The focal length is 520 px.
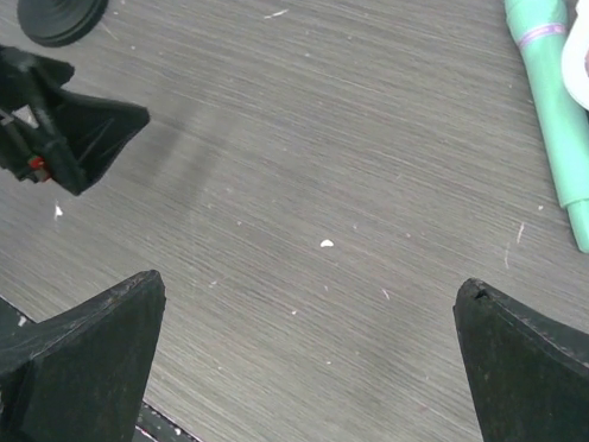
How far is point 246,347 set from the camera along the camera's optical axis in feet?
1.394

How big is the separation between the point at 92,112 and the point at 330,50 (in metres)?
0.232

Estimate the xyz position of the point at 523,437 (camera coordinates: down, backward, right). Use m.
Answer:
(0.043, -0.099, 0.045)

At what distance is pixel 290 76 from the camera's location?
0.484 meters

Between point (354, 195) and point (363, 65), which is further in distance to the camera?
point (363, 65)

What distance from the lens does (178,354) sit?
44.1cm

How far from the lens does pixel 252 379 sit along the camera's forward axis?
41.6cm

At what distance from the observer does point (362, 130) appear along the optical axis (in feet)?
1.467

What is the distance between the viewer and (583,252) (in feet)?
1.177

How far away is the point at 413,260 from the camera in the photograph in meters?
0.404

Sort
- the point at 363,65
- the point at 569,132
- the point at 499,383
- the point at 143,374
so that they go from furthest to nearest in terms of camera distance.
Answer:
the point at 363,65 → the point at 569,132 → the point at 143,374 → the point at 499,383

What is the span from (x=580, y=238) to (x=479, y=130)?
0.387ft

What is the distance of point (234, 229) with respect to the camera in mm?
457

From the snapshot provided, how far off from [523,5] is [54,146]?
0.357 m

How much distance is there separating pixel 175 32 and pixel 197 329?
30.7 centimetres

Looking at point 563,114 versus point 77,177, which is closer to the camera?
point 77,177

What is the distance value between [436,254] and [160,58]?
34.3 centimetres

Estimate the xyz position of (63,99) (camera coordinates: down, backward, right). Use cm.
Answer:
(-7.4, -31.6, -13.9)

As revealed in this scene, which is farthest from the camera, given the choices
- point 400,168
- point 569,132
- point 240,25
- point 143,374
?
point 240,25

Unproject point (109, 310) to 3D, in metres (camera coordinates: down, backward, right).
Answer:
(0.020, -0.117, -0.041)

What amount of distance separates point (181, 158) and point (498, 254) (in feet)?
0.974

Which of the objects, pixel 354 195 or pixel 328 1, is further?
pixel 328 1

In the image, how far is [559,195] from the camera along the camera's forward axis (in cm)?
36.7
